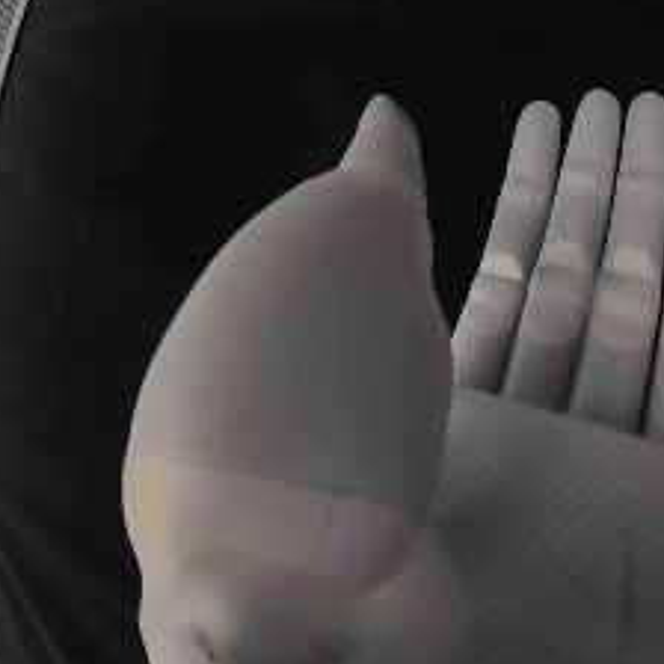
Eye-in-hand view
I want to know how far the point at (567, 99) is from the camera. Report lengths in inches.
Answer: It's 19.5 in away.
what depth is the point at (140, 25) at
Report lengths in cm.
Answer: Its depth is about 76.3 cm.
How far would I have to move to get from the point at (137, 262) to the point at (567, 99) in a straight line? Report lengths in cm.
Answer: About 78.9 cm, straight-line.
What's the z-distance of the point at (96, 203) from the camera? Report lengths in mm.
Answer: It's roughly 776 mm from the lens.
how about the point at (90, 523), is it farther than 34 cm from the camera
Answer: yes
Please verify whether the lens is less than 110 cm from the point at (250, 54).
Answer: yes
